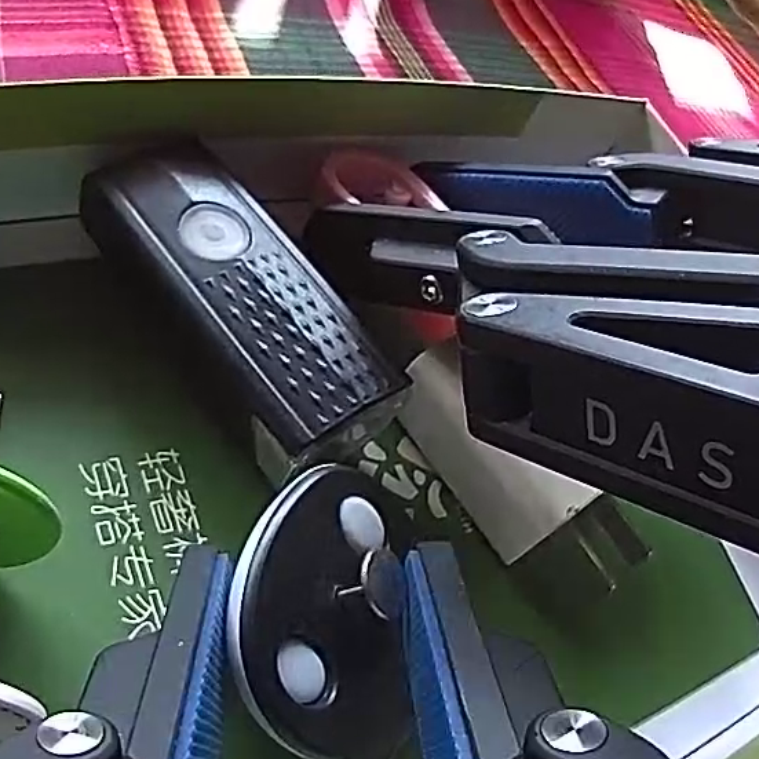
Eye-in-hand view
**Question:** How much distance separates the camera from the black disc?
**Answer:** It's about 11.4 cm away.

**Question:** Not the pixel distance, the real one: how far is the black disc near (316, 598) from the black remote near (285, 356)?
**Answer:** That's roughly 4.0 cm.

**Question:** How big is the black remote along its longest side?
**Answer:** About 6.6 cm, I think.

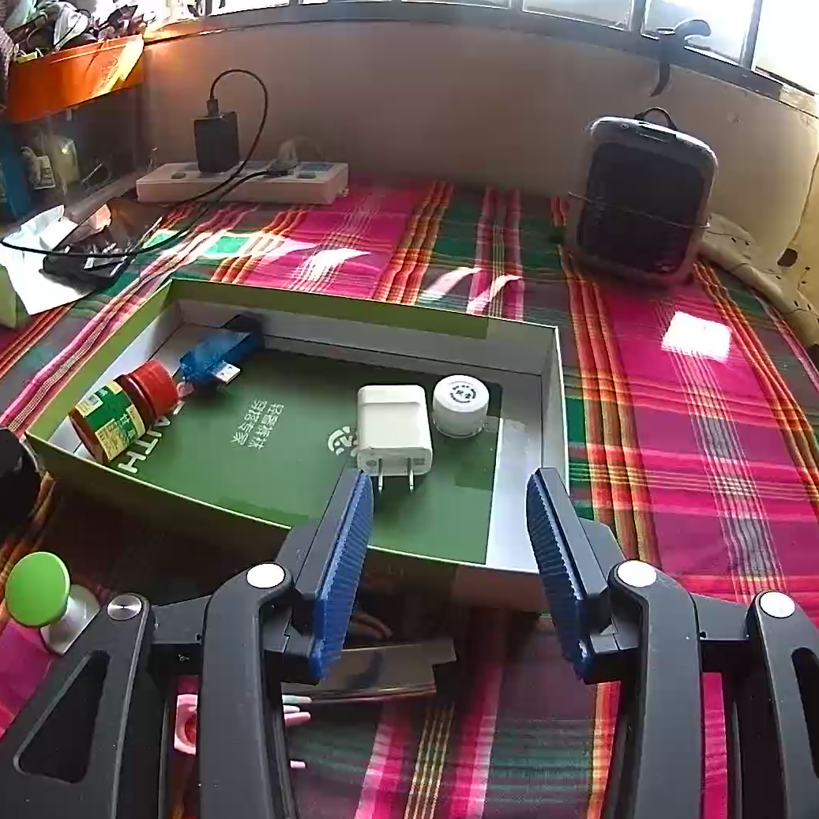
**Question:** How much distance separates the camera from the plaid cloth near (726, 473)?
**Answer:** It's about 23.1 cm away.

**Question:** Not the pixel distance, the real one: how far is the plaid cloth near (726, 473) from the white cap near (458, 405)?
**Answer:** That's roughly 15.5 cm.

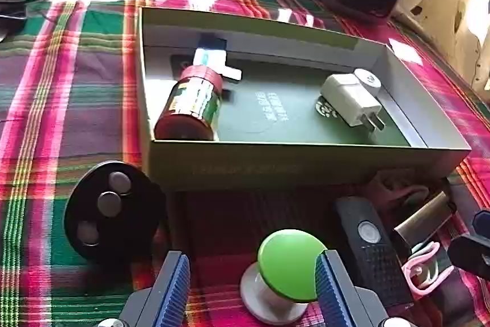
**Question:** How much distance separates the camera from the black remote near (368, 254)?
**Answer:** It's about 16.0 cm away.

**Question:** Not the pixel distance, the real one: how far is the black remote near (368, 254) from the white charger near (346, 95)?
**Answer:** That's roughly 13.9 cm.

